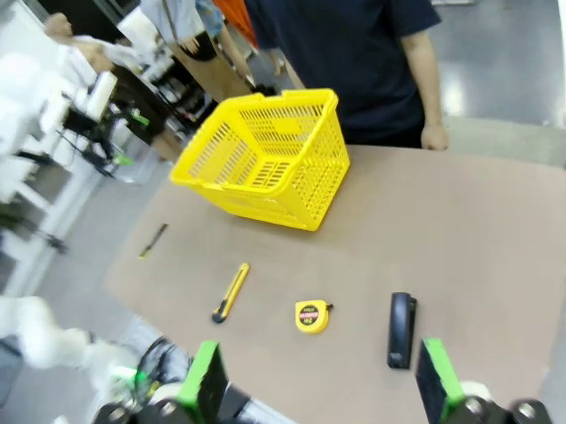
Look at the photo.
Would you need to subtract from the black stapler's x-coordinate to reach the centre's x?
yes
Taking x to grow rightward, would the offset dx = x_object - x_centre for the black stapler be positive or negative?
positive
